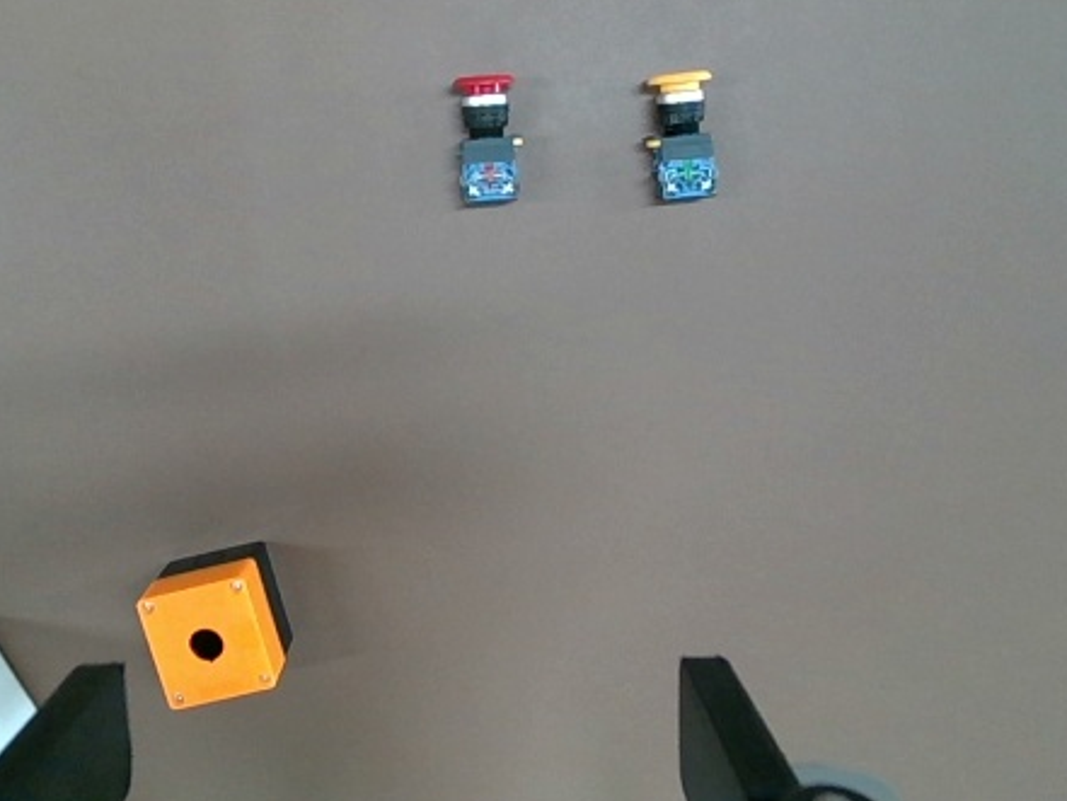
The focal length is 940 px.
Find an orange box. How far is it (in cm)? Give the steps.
Pixel: (214, 620)
Opposite edges: (150, 646), (282, 608)
Size in the image = sqrt((282 - 150)^2 + (646 - 608)^2) = 137 px
True size ≈ 8.6 cm
Depth = focal length * true size / size in the image = 940 * 8.6 / 137 = 59.0 cm
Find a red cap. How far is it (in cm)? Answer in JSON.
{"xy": [485, 83], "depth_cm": 56.9}
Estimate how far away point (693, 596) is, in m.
0.648
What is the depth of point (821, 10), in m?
0.584
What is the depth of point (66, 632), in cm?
65.7
